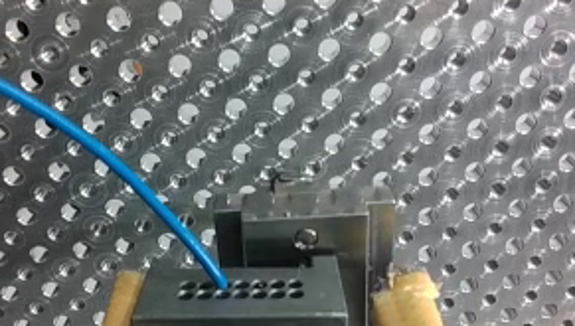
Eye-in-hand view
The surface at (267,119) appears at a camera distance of 9.7 inches.
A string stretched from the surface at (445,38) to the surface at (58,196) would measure 6.9 inches.
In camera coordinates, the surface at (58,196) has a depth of 10.1 inches.
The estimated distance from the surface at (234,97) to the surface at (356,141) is 2.1 inches.
